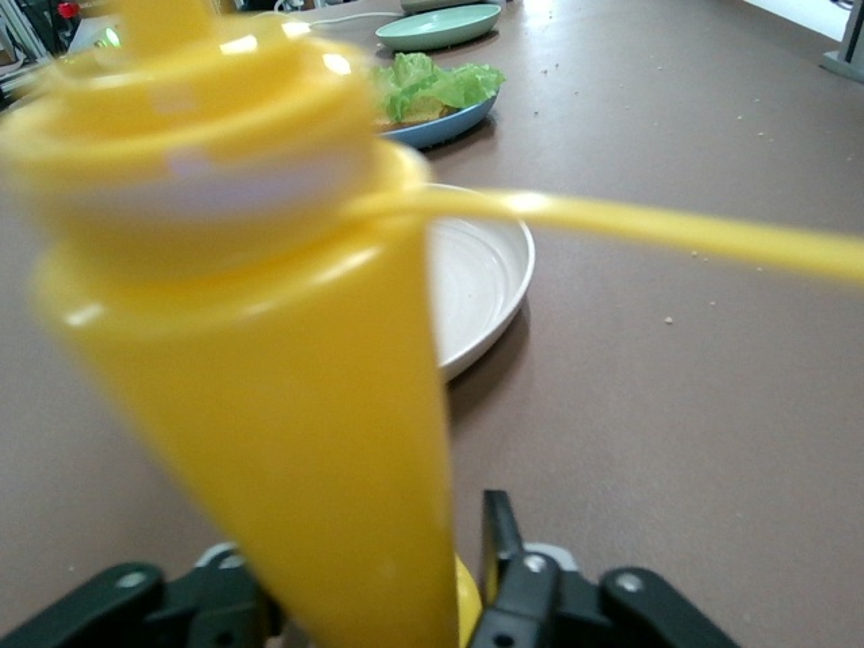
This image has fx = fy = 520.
Along the gripper's own axes, the yellow squeeze bottle at (193, 161) is offset from the fingertips by 26 mm to the left, 94 mm up and 75 mm back.
In the end effector frame, the vertical misalignment between the approach axis and the lettuce is 235 mm up.
